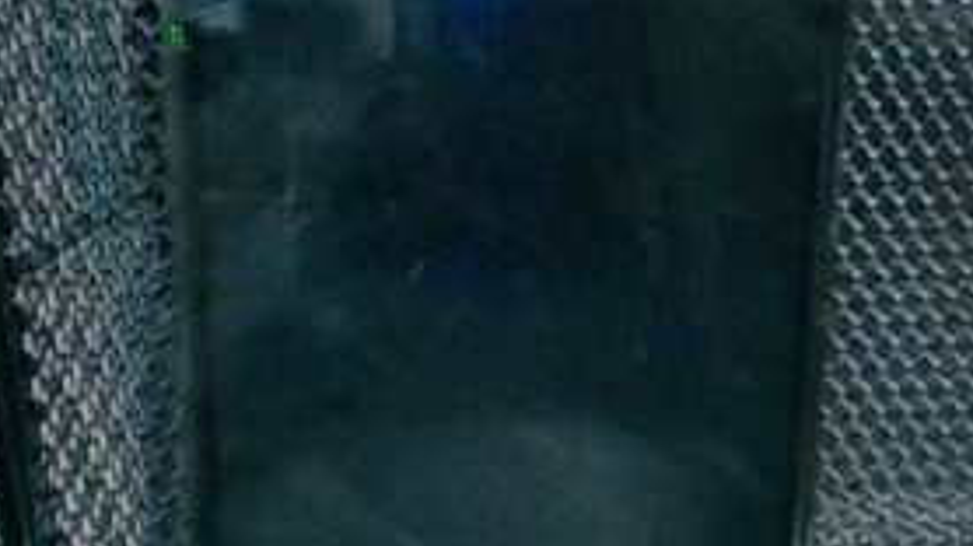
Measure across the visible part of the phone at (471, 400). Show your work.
True size ~ 7.2 cm
Edge pixels: (190, 400), (813, 400)
Size in the image = 813 - 190 = 623 px
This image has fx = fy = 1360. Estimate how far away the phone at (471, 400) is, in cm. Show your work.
Depth = focal length * true size / size in the image = 1360 * 7.2 / 623 = 15.7 cm
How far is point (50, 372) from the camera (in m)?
0.178
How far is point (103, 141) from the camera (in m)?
0.194
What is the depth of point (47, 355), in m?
0.177
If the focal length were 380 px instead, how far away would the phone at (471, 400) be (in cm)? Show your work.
Depth = focal length * true size / size in the image = 380 * 7.2 / 623 = 4.4 cm
